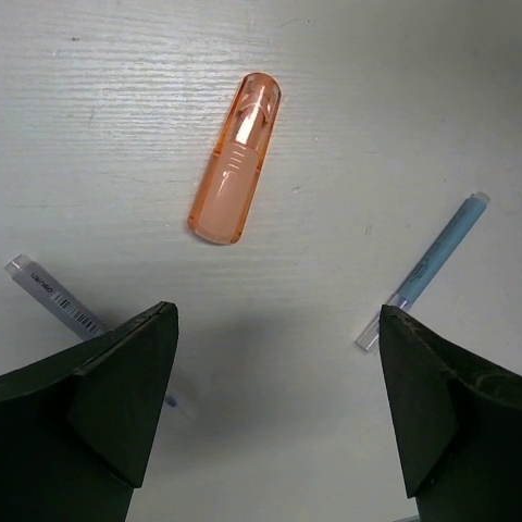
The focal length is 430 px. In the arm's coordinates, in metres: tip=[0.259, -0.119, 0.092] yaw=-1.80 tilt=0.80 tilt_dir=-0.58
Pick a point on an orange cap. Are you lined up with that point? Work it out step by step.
Orange cap: at (221, 206)
Where the gripper would land if it went straight down: (231, 274)
Offset right in the image ≈ -0.008 m
Offset up in the image ≈ 0.037 m
Image right, in the arm's axes = (cos(yaw), sin(yaw)) = (cos(-1.80), sin(-1.80)) = (-0.227, -0.974)
Image up, in the arm's axes = (-sin(yaw), cos(yaw)) = (0.974, -0.227)
Move = offset right × image right + offset up × image up = -0.008 × (-0.227, -0.974) + 0.037 × (0.974, -0.227) = (0.038, -0.001) m
New position = tip + move = (0.259, -0.119) + (0.038, -0.001) = (0.297, -0.120) m
Length of the move = √(0.038² + (-0.001)²) = 0.038 m
Lined up (within 0.02 m)? 0.038 ≥ 0.02, so no
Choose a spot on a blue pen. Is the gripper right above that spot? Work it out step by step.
Blue pen: at (475, 203)
Where the gripper would land if it went straight down: (231, 274)
Offset right in the image ≈ 0.148 m
Offset up in the image ≈ 0.038 m
Image right, in the arm's axes = (cos(yaw), sin(yaw)) = (cos(-1.80), sin(-1.80)) = (-0.227, -0.974)
Image up, in the arm's axes = (-sin(yaw), cos(yaw)) = (0.974, -0.227)
Move = offset right × image right + offset up × image up = 0.148 × (-0.227, -0.974) + 0.038 × (0.974, -0.227) = (0.003, -0.153) m
New position = tip + move = (0.259, -0.119) + (0.003, -0.153) = (0.262, -0.272) m
Length of the move = √(0.003² + (-0.153)²) = 0.153 m
Lined up (within 0.02 m)? 0.153 ≥ 0.02, so no
